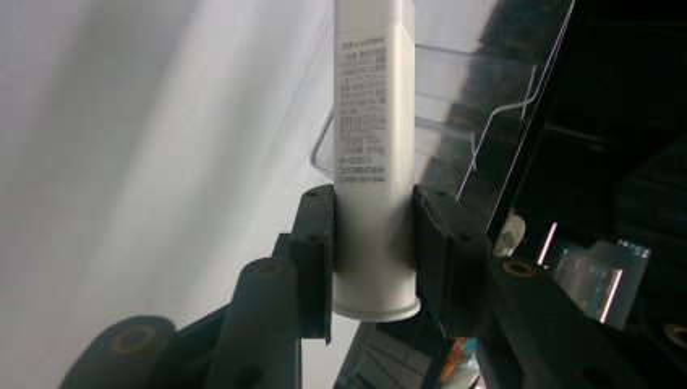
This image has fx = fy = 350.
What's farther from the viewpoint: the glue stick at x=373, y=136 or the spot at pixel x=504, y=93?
spot at pixel x=504, y=93
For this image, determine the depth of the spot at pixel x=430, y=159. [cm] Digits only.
17.8
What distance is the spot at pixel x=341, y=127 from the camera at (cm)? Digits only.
8.4
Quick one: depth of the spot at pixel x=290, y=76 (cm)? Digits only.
16.4
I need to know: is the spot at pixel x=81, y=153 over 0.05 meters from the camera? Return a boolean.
true
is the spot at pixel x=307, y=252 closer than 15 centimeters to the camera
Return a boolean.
true
